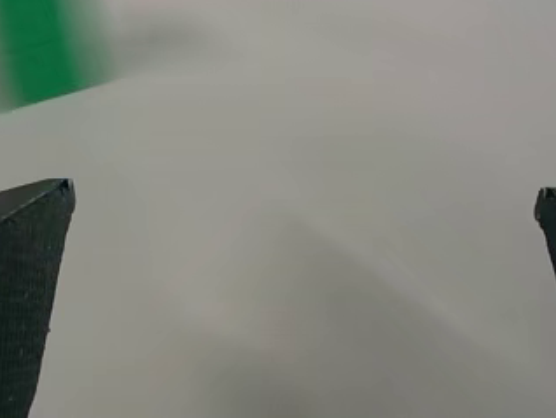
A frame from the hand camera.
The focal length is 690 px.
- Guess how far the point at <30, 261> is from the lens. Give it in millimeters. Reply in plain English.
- Looking through the camera, the point at <30, 261> is about 84 mm away.
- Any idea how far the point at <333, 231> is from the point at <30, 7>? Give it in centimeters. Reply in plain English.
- Straight-line distance, the point at <333, 231> to the point at <30, 7>: 11.1 cm.
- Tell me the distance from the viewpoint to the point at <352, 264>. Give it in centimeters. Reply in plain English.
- From the viewpoint of this photo, the point at <352, 264> is 15.3 cm away.
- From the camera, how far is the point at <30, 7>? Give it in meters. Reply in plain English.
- Relative to the camera, the point at <30, 7> sits at a depth of 0.195 m.
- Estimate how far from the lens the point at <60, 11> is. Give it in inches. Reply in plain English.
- From the lens, the point at <60, 11> is about 7.8 in away.
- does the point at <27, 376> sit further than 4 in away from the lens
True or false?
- false
